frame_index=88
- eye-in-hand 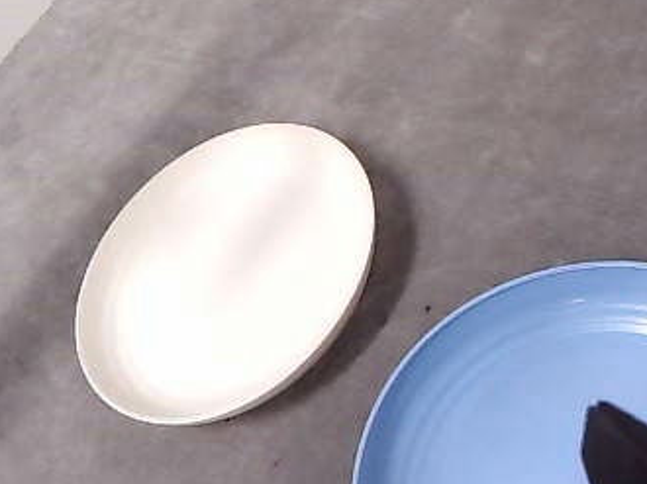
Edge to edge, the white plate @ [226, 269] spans 0.199 m.
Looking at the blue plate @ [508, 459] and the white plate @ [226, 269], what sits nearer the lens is the blue plate.
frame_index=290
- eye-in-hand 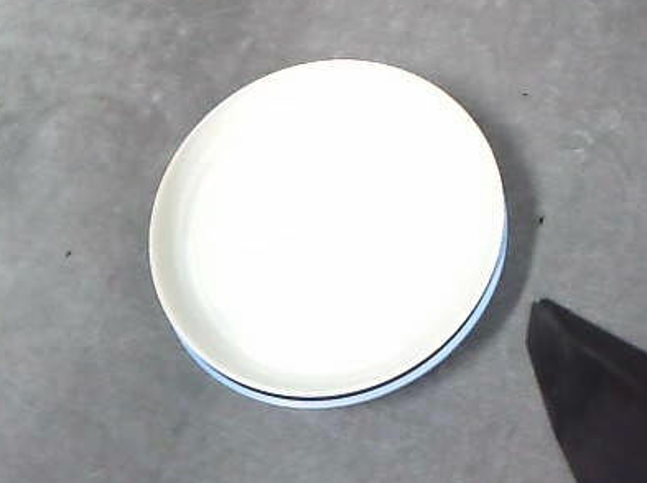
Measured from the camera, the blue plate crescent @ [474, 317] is 0.365 m away.
